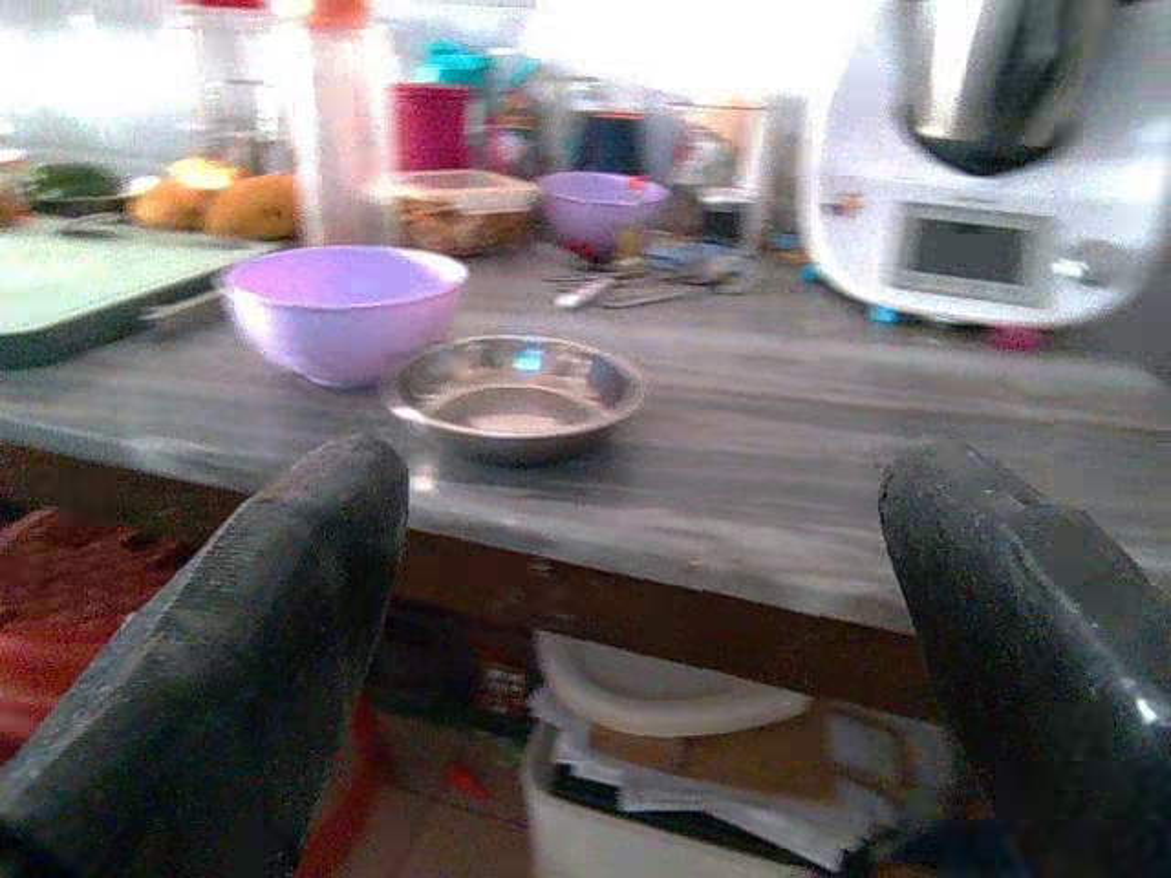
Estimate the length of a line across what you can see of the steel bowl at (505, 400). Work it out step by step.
Physical size ≈ 12.8 cm
Edge pixels: (385, 400), (641, 400)
Size in pixels = 641 − 385 = 256 px
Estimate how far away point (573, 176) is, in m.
0.78
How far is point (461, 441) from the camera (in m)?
0.34
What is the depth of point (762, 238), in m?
0.72
